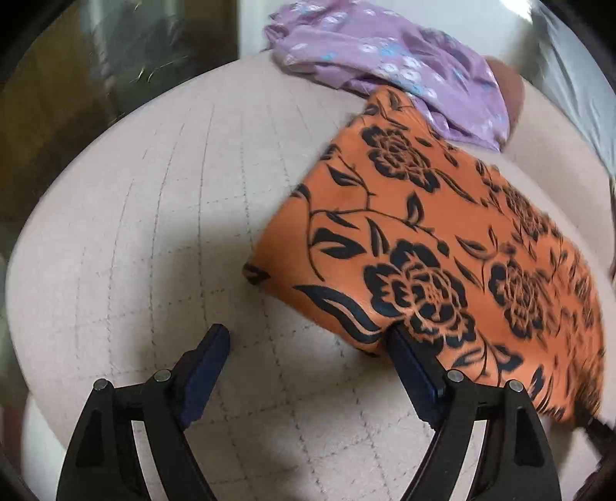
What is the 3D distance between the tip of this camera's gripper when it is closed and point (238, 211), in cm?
8.2

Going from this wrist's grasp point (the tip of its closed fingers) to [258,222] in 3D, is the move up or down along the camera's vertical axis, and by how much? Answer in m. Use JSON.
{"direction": "up", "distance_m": 0.060}

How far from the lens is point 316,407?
94 millimetres

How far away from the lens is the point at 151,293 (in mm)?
111

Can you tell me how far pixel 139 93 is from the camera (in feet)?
0.822

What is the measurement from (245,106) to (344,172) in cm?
17.9

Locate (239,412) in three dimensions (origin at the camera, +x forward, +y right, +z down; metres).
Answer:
(0.089, -0.031, 0.067)

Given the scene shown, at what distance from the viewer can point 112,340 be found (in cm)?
9.3

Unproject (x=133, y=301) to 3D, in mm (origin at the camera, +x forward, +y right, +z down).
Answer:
(106, -99, 22)

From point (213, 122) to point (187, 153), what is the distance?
6.1cm

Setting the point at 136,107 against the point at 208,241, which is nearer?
the point at 208,241

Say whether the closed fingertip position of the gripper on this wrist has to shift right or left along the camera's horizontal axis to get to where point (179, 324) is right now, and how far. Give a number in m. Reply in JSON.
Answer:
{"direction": "left", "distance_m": 0.064}

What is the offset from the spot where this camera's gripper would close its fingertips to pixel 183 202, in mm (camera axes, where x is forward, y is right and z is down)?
(14, -86, -77)

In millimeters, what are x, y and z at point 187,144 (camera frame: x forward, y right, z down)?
(181, -112, -112)

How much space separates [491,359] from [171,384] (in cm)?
14.9

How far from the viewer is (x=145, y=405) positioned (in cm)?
5.0

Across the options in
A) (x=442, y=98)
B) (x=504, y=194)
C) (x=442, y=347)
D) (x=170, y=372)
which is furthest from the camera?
(x=442, y=98)

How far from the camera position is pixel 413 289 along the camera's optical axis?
0.349 feet

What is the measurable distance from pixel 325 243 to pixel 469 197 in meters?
0.141

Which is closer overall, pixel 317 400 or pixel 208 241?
pixel 317 400

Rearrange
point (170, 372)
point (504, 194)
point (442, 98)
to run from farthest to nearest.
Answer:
point (442, 98) → point (504, 194) → point (170, 372)

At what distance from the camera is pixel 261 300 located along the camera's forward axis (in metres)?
0.118

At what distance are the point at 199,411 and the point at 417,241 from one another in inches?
5.23

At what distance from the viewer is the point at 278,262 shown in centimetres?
10.1

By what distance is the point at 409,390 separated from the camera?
0.077 metres

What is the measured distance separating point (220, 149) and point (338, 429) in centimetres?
21.6

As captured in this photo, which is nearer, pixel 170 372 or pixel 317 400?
pixel 170 372
